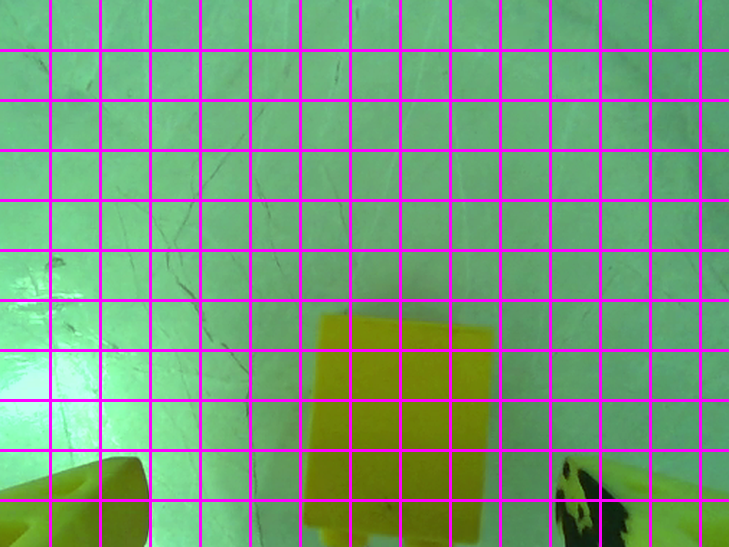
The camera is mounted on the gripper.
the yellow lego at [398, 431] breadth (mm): 32
